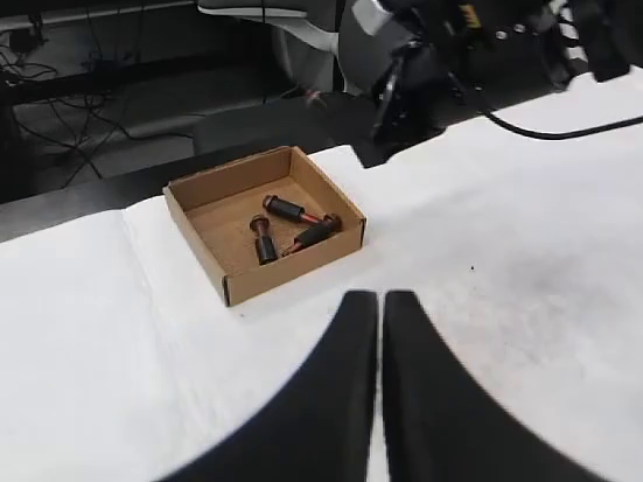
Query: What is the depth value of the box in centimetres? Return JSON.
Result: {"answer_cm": 55}
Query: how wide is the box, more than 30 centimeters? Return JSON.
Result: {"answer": false}
